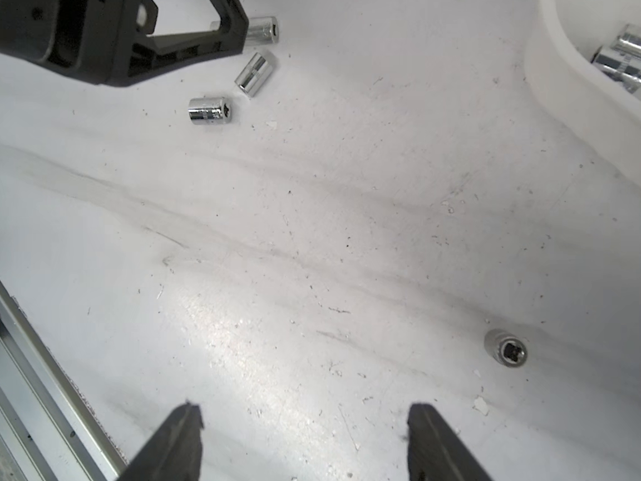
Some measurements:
[request] How far vertically does the small socket at 208,110 sit from the gripper's forward line, in the gripper's own frame?
[reply] Up: 2.8 cm.
[request] The small socket at 208,110: still ahead of the fingertips after they advance 50 cm in the direction they face?
[reply] No.
[request] Estimate how far the small socket at 208,110 sits to the left or right of the gripper tips.
[reply] Left: 7.2 cm.
